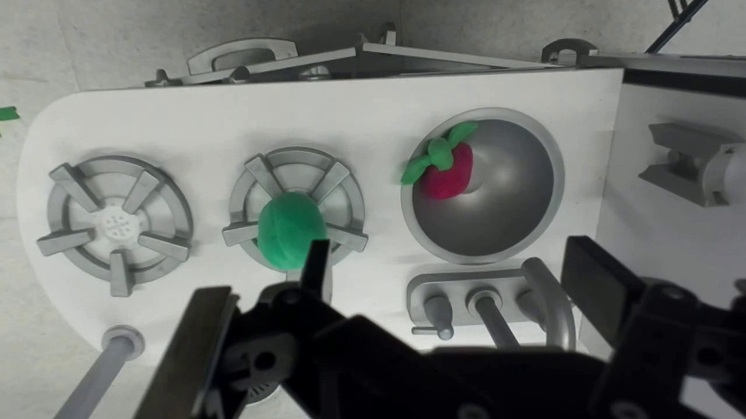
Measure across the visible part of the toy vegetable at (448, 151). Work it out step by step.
True size ≈ 7.9 cm
Endpoints: (426, 196), (464, 122)
Apparent size = √((464 − 426)² + (196 − 122)²) = 83 px
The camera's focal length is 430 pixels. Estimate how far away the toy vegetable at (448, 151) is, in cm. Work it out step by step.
Depth = focal length × true size / apparent size = 430 × 7.9 / 83 = 40.9 cm
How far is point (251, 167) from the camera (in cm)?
37.9
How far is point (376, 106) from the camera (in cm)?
39.0
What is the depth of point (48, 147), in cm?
38.8
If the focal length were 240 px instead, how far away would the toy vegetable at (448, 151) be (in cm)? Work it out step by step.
Depth = focal length × true size / apparent size = 240 × 7.9 / 83 = 22.8 cm
